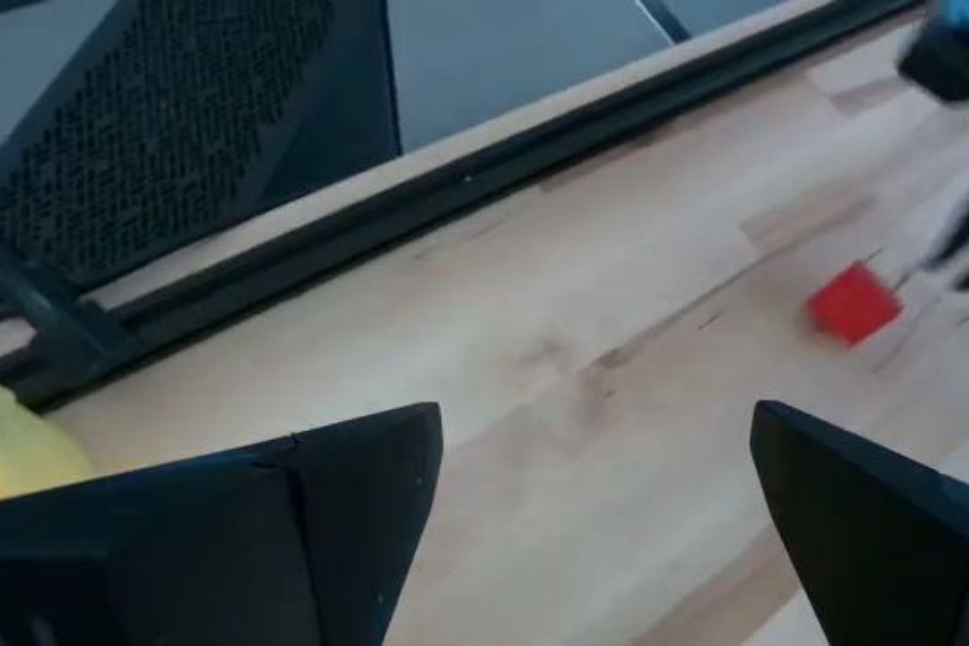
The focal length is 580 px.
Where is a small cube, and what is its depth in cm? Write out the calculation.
Position in the image: (855, 305)
Edge pixels: (832, 280), (873, 331)
Apparent span = √((873 - 832)² + (331 - 280)²) = 65 px
Actual span ≈ 3.1 cm
Depth = focal length · actual span / apparent span = 580 · 3.1 / 65 = 27.7 cm
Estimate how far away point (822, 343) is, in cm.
29.7
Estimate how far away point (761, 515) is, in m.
0.26
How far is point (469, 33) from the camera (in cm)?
143.6
